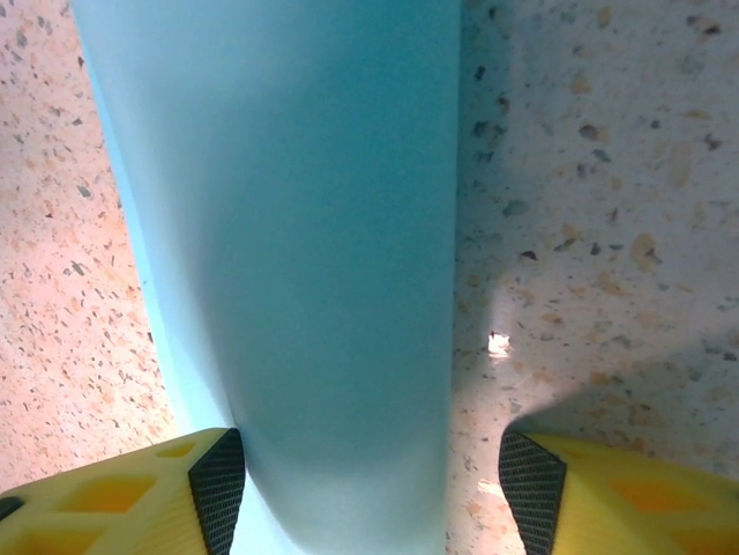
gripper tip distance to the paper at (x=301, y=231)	0.05 m
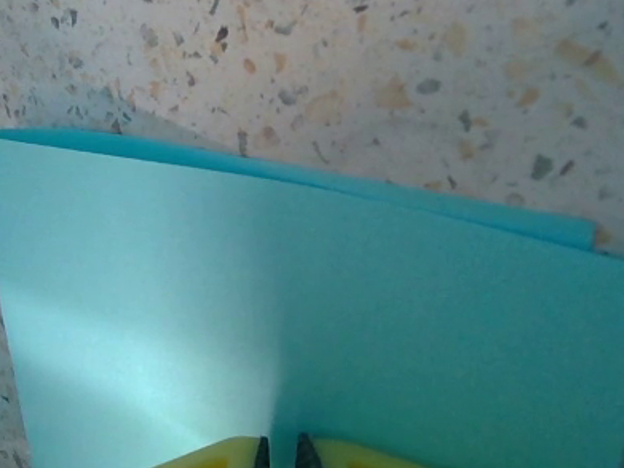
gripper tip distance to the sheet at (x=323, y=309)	0.03 m
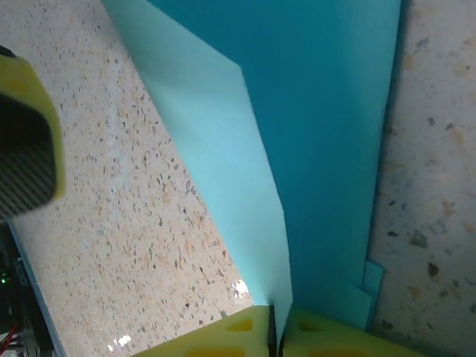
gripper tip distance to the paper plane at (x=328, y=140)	0.05 m
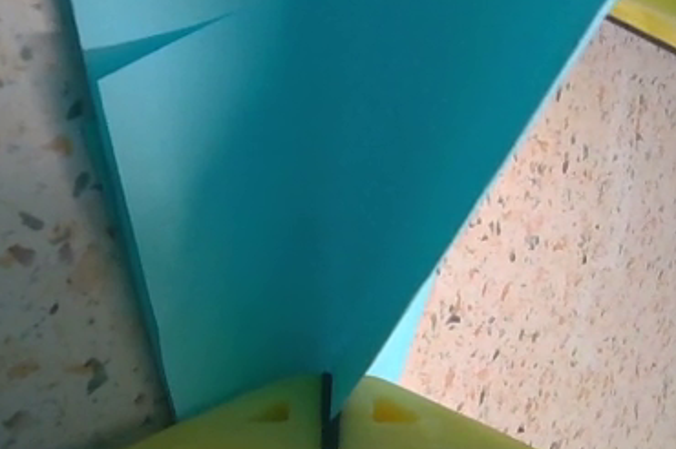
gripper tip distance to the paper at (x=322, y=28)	0.05 m
